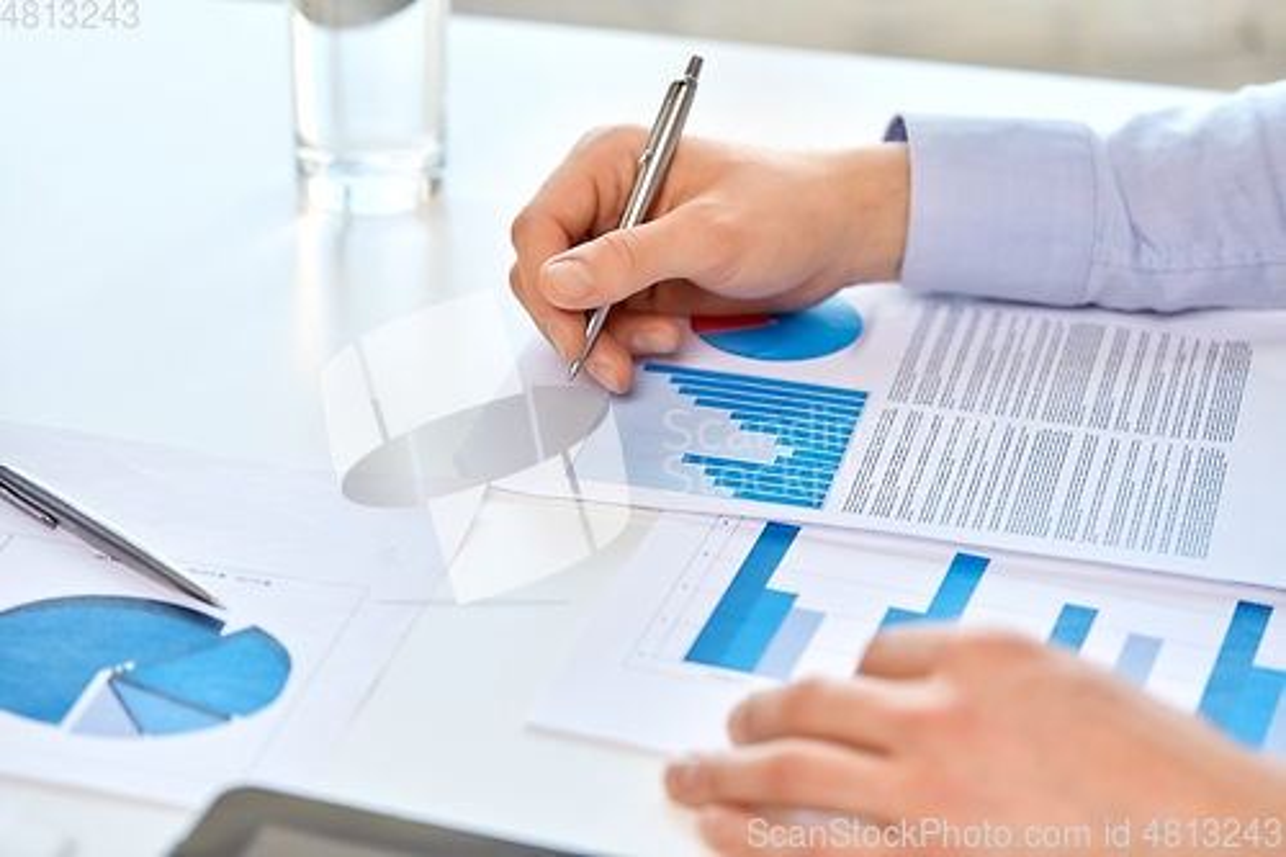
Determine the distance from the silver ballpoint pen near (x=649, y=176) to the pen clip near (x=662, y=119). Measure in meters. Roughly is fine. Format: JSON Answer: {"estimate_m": 0.02}
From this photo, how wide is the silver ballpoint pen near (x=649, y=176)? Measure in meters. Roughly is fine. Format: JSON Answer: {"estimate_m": 0.01}
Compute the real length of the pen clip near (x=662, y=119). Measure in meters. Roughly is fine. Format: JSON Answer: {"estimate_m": 0.04}
